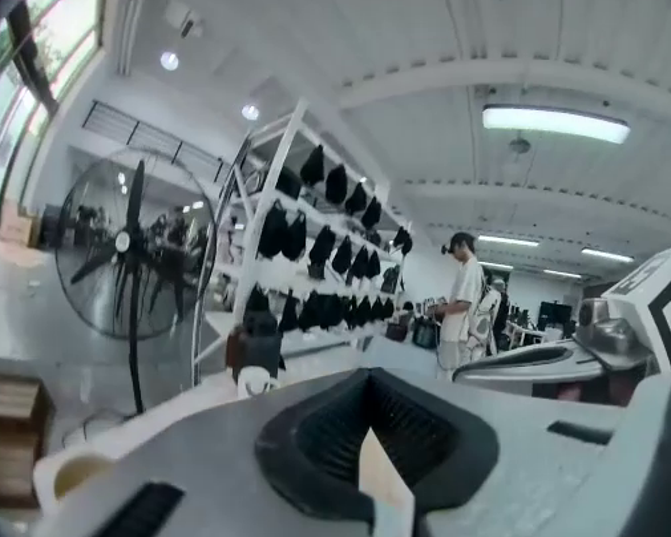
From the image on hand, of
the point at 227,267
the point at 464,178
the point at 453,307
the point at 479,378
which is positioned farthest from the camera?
the point at 464,178

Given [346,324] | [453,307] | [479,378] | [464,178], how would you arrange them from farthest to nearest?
[464,178] > [346,324] > [453,307] > [479,378]

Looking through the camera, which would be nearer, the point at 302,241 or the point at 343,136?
the point at 302,241

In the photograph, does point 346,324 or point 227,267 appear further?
point 346,324

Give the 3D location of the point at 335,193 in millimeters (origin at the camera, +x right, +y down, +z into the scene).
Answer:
(-7, -485, 1252)

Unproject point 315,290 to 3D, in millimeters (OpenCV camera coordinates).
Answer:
(-130, 142, 1296)

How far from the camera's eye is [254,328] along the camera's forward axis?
1.778 ft

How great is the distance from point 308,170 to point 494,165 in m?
2.458

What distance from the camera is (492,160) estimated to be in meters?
1.853

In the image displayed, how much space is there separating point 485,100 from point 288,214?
6.544 feet

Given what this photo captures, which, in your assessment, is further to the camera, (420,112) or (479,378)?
(420,112)

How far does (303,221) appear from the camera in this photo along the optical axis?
3.669ft

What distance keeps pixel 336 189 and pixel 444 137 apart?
5.662 feet

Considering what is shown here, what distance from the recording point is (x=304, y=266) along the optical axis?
1.244 metres

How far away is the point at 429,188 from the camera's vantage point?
9.601 feet

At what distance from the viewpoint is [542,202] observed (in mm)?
1910

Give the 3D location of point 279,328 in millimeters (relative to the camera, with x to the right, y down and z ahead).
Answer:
(-308, 328, 1066)

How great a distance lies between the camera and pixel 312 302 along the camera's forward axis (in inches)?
49.32

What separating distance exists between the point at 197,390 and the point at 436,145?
2.942 metres

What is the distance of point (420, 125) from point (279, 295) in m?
2.288

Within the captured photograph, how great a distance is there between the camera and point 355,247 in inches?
65.86

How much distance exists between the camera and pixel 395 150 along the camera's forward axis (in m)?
2.448

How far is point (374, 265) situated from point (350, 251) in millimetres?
407
